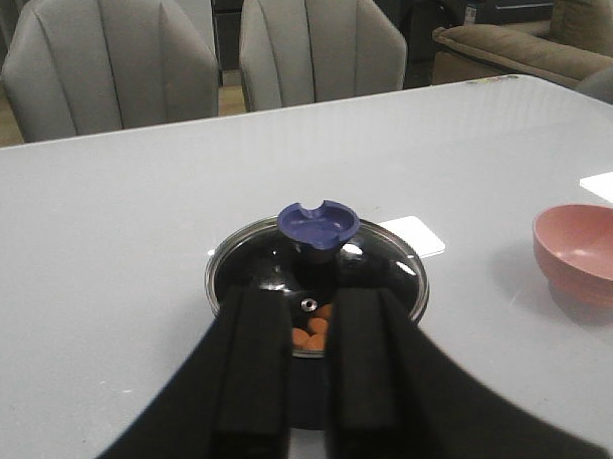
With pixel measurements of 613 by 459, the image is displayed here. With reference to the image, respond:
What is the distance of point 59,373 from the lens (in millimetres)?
425

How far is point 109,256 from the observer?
56.0 centimetres

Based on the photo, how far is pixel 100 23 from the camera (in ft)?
3.906

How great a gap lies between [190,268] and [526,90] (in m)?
0.827

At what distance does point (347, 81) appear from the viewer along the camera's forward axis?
1392mm

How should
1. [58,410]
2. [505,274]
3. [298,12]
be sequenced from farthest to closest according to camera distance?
[298,12] > [505,274] > [58,410]

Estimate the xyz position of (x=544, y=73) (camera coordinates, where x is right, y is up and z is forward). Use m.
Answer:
(0.724, 0.475, 1.490)

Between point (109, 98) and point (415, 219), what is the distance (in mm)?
950

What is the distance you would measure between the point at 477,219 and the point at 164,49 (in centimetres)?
93.2

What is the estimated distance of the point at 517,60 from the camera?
1572 millimetres

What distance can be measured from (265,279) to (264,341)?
0.299 metres

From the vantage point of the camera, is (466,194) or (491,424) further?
(466,194)

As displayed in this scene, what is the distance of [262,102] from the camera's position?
1278 mm

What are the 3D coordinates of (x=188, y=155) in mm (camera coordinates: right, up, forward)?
(-188, 119, 782)

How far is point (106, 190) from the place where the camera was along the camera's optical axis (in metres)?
0.689

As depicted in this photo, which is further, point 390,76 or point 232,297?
point 390,76

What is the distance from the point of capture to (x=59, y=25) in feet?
3.729

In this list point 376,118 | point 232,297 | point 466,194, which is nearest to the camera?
point 232,297

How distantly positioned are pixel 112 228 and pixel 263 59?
31.05 inches

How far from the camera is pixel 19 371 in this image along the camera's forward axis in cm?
42.6

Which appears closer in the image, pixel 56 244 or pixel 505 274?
pixel 505 274

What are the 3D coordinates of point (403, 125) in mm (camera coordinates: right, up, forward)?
(174, 187, 875)

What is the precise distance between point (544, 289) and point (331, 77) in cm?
102.7
